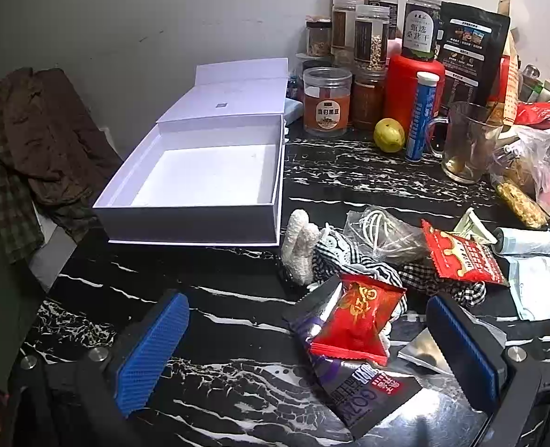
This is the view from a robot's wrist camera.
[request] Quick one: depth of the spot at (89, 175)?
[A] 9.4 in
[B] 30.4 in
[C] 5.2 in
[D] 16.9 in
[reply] [B]
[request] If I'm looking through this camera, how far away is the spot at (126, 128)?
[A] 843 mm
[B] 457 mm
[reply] [A]
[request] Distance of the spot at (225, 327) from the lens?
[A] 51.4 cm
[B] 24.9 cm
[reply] [B]
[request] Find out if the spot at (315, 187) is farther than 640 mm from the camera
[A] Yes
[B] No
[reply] [B]
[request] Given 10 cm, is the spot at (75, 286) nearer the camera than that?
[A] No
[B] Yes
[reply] [A]
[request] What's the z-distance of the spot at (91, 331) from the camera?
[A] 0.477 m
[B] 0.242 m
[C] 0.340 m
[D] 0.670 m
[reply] [B]
